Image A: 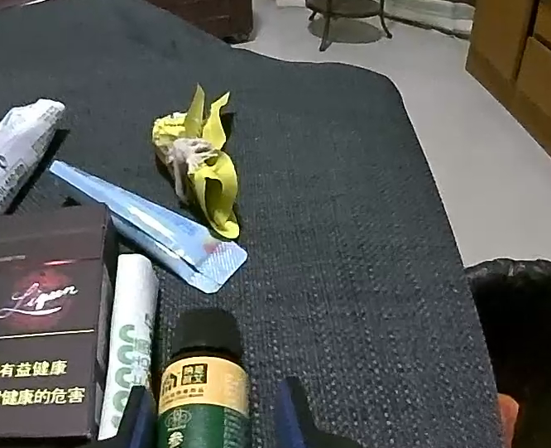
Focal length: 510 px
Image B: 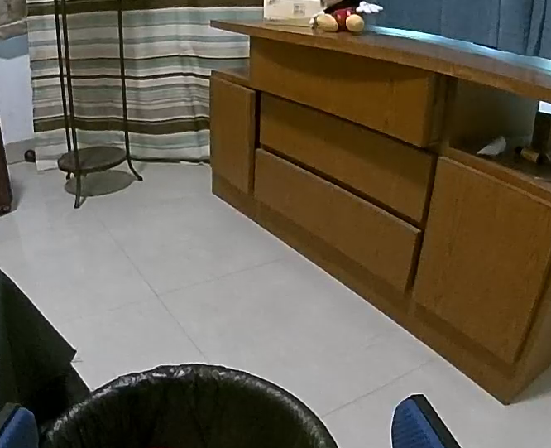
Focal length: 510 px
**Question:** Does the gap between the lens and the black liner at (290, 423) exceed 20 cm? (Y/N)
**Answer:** Y

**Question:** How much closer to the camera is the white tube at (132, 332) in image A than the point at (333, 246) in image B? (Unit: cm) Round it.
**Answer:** 129 cm

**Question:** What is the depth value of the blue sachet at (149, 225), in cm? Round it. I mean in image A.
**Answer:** 17 cm

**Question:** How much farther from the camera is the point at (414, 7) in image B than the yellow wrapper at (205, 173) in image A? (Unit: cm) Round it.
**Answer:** 134 cm

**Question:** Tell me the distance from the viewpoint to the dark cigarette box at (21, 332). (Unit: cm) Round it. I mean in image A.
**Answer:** 12 cm

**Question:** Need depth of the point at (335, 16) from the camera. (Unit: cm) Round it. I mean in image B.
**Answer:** 135 cm

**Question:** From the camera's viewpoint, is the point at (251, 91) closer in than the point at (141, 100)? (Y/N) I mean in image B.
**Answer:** Y

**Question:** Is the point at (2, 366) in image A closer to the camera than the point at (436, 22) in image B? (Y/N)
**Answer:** Y

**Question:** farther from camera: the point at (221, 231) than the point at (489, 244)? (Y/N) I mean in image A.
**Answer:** N

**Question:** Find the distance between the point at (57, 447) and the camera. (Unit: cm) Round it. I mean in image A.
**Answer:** 10 cm

